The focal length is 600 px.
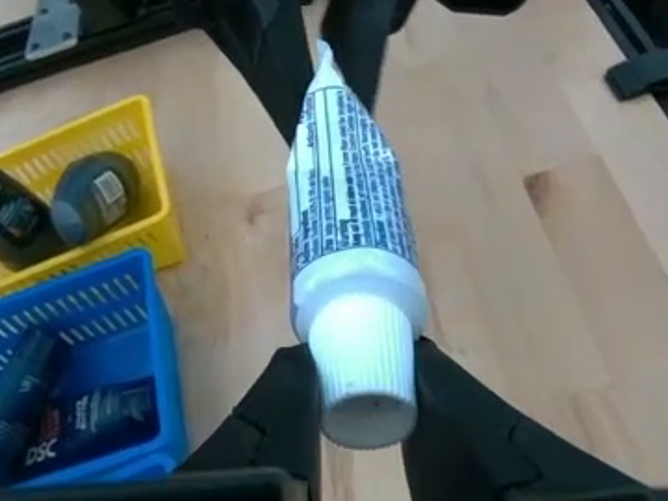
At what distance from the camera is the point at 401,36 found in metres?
0.450

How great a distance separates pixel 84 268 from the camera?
318mm

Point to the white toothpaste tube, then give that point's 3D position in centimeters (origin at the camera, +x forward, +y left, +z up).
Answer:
(346, 212), at (10.8, -0.2, 0.7)

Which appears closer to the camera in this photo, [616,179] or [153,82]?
[616,179]

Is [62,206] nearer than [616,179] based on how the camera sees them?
Yes

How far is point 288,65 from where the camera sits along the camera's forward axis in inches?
6.18

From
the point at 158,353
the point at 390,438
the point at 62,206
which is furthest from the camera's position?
the point at 62,206

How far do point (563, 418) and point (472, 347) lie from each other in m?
0.053

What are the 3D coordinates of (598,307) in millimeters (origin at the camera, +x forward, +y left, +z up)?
(306, -132, -28)

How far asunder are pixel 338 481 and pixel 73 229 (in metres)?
0.189

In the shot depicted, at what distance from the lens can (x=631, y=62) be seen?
1.241 ft

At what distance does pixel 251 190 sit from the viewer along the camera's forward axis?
40.1 cm

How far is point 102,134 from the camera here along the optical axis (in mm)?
395

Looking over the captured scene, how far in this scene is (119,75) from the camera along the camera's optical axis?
0.505 meters

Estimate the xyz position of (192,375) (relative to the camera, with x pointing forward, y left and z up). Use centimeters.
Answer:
(33.6, 8.1, -7.1)

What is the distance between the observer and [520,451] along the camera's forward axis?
0.067m

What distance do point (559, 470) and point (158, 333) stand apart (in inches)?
9.62

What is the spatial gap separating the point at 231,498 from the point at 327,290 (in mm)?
63
